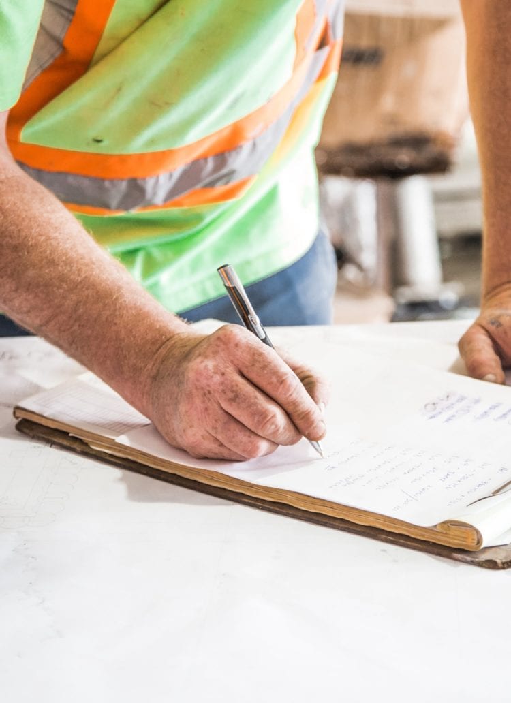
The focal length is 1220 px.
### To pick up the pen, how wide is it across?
0.8 centimetres.

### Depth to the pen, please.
70.3 centimetres.

